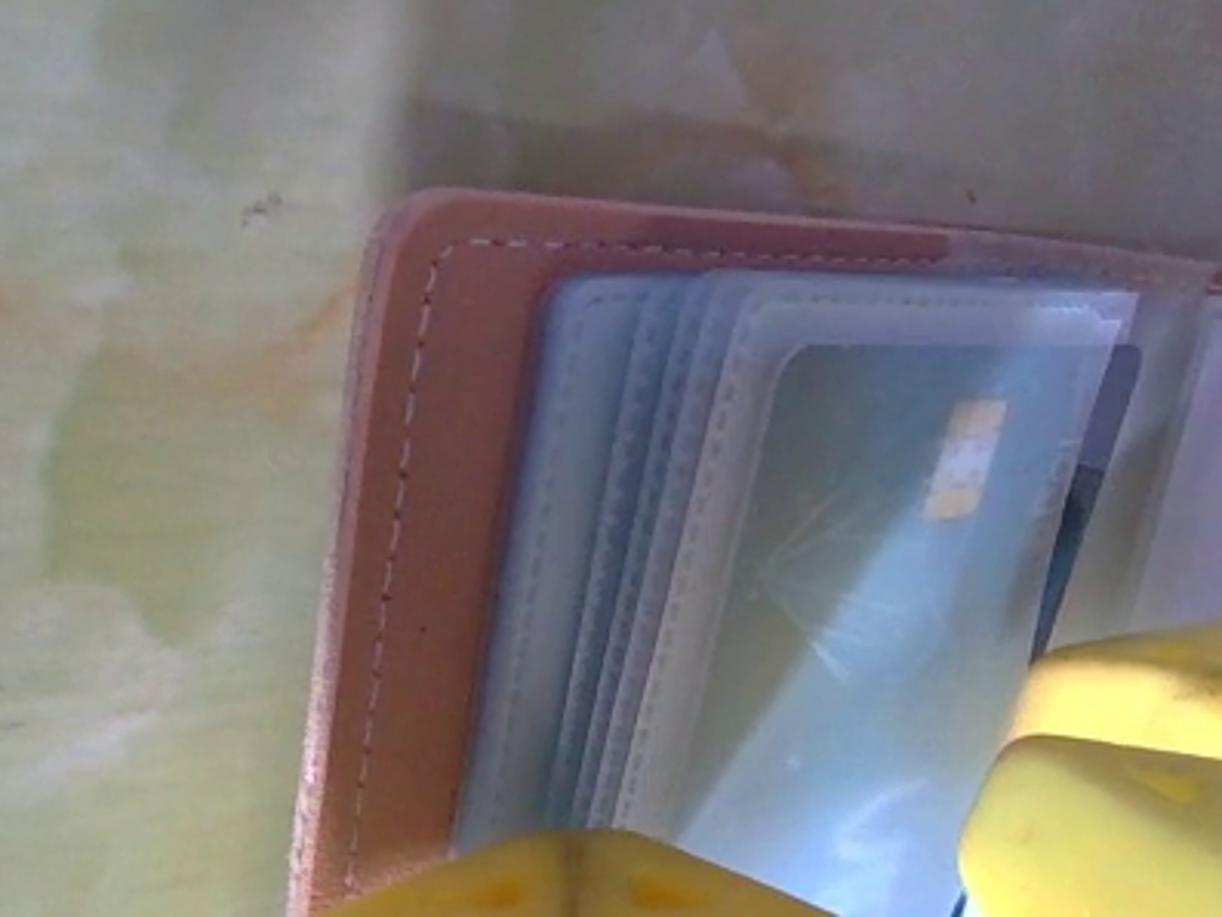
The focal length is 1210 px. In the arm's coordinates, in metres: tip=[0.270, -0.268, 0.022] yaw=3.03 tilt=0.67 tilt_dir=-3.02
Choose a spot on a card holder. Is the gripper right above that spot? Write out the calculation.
Card holder: pixel (401, 536)
Going straight down, the gripper lands at: (574, 820)
Error right in the picture ~ -0.012 m
Error up in the picture ~ 0.027 m
Picture right, in the arm's axes = (cos(yaw), sin(yaw)) = (cos(3.03), sin(3.03)) = (-0.994, 0.111)
Picture up, in the arm's axes = (-sin(yaw), cos(yaw)) = (-0.111, -0.994)
Move = error right * picture right + error up * picture up = -0.012 * (-0.994, 0.111) + 0.027 * (-0.111, -0.994) = (0.009, -0.028) m
New position = tip + move = (0.270, -0.268) + (0.009, -0.028) = (0.279, -0.296) m
Length of the move = sqrt(0.009**2 + (-0.028)**2) = 0.029 m
Lined up (within 0.02 m)? 0.029 >= 0.02, so no
